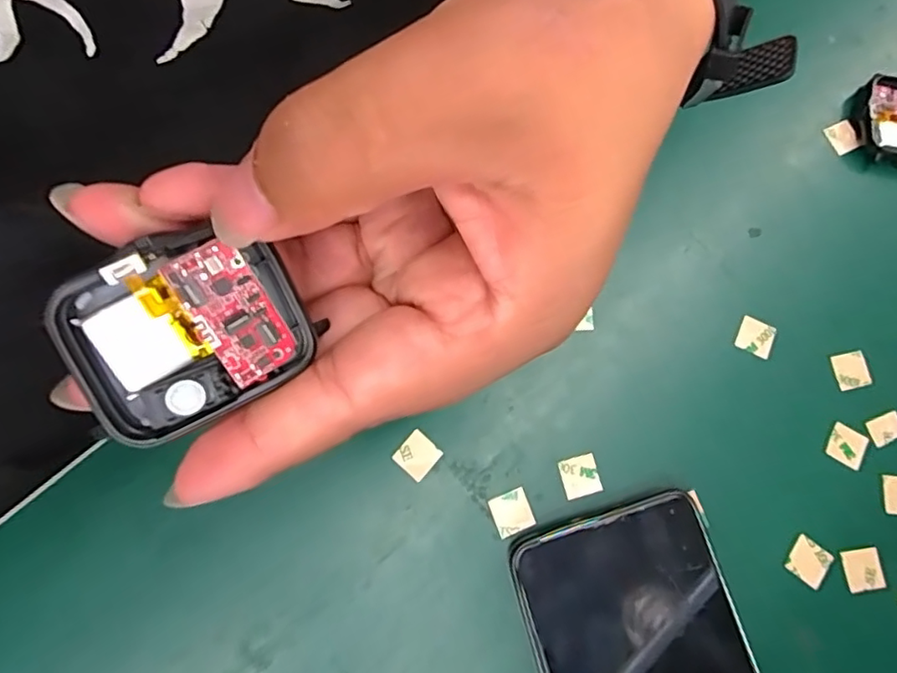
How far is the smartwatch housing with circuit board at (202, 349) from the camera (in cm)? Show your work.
Endpoints: (77, 385), (286, 269)
Actual size ≈ 4.8 cm
Apparent size = √((286 − 77)² + (385 − 269)²) = 239 px
Focal length ≈ 570 px
Depth = focal length × actual size ÷ apparent size = 570 × 4.8 ÷ 239 = 11.4 cm
